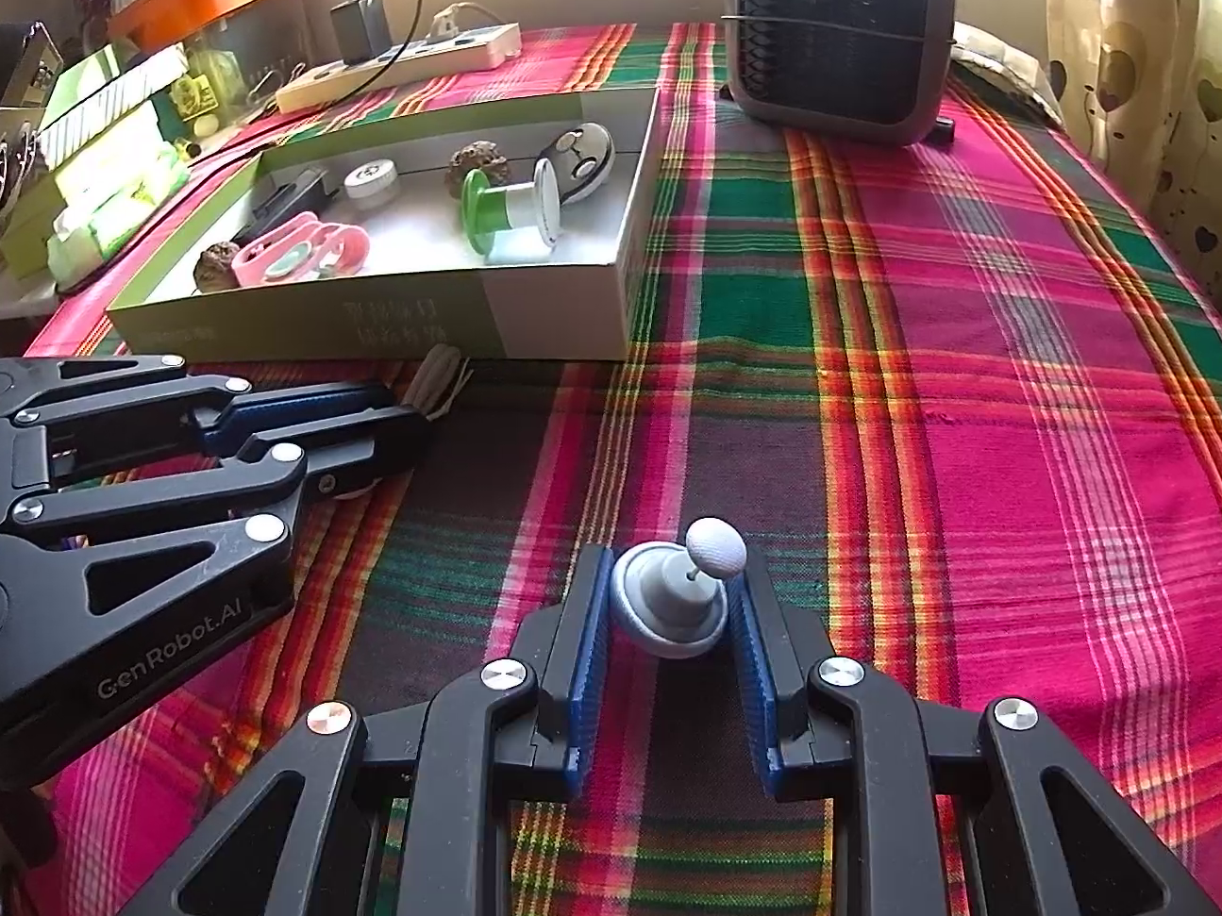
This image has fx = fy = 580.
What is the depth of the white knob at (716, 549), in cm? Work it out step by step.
Physical span: about 1.2 cm
Opposite edges: (691, 524), (739, 572)
Span in pixels = sqrt((739 - 691)^2 + (572 - 524)^2) = 68 px
Depth = focal length * physical span / span in pixels = 580 * 1.2 / 68 = 10.2 cm
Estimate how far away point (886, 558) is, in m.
0.128
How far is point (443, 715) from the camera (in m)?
0.068
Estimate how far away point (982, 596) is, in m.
0.119
